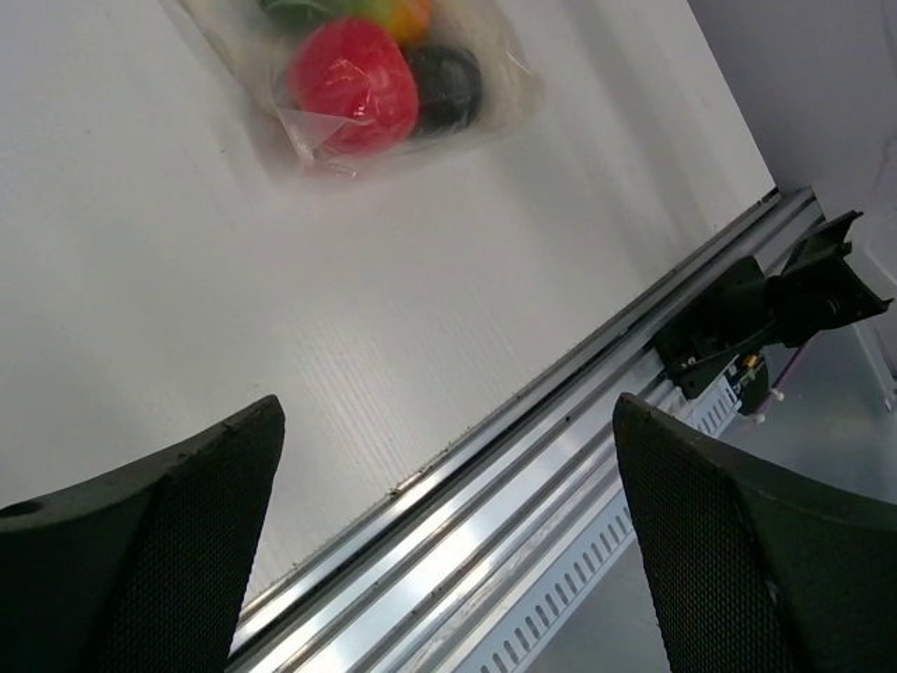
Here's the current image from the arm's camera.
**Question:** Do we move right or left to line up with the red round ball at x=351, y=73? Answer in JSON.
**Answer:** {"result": "left"}

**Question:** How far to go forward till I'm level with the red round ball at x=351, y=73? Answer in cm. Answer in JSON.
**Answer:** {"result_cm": 23.8}

